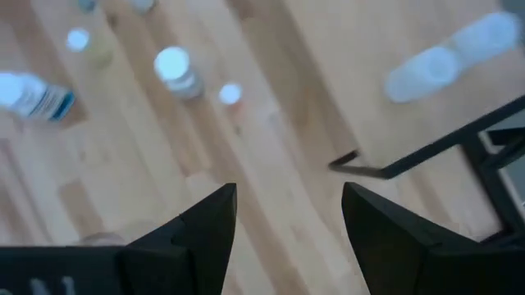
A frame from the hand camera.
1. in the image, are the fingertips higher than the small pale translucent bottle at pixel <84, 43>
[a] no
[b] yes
a
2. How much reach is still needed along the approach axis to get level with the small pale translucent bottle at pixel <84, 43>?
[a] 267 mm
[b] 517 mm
a
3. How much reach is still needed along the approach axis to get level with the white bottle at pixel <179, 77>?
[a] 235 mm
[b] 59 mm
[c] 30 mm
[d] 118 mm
a
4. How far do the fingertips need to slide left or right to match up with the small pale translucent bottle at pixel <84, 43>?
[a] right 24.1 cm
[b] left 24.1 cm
b
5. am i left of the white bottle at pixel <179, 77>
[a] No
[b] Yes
a
